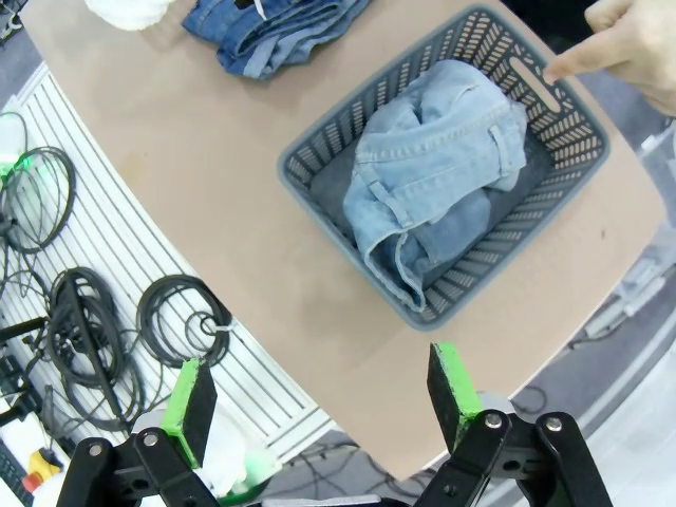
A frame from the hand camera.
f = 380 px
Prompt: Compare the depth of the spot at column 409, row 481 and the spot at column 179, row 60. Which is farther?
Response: the spot at column 409, row 481

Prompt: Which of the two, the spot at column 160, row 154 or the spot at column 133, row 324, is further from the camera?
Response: the spot at column 133, row 324

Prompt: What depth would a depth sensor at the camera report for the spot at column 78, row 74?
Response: 19.2 in

